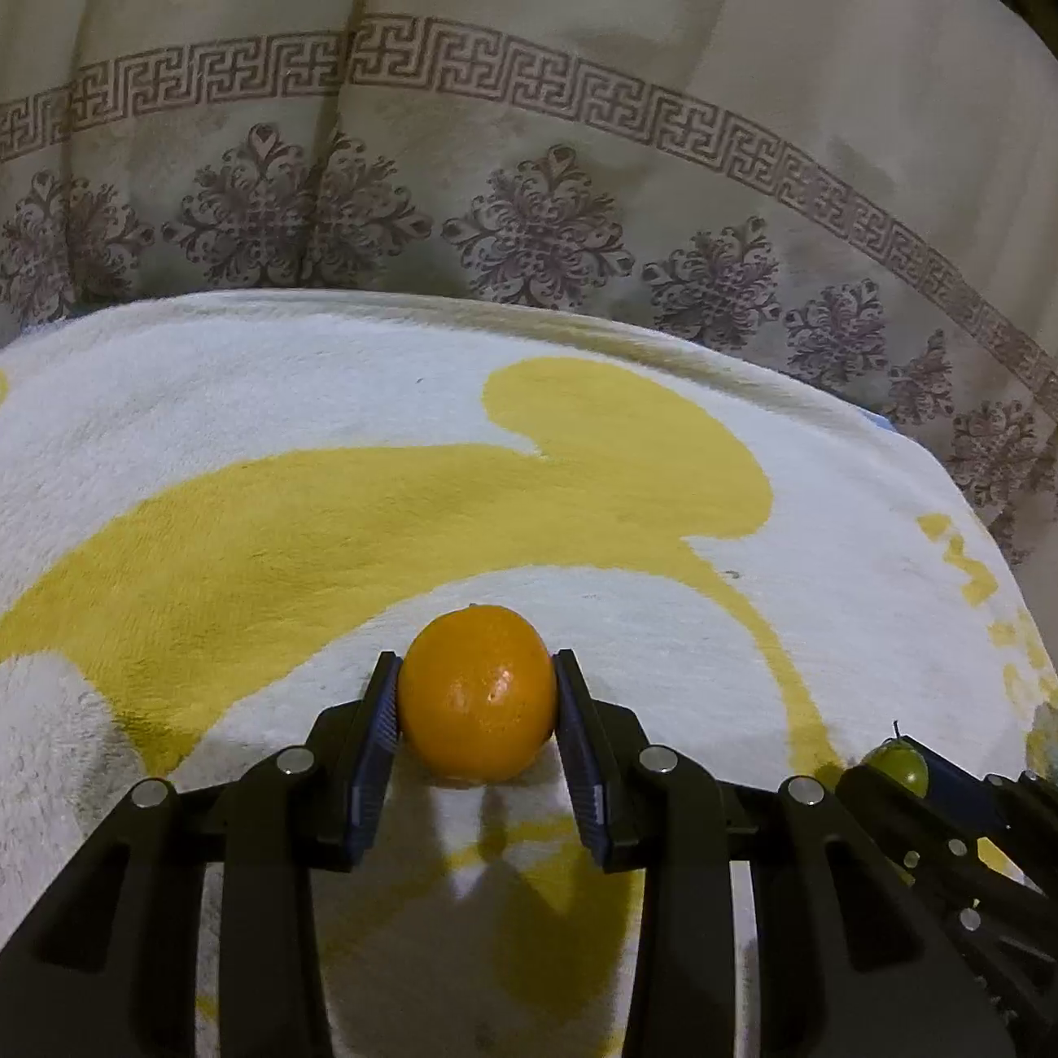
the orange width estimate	1.4 inches
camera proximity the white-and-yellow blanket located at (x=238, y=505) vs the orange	the orange
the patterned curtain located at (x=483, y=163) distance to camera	10.1 inches
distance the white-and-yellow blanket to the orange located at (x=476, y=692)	4.0 inches
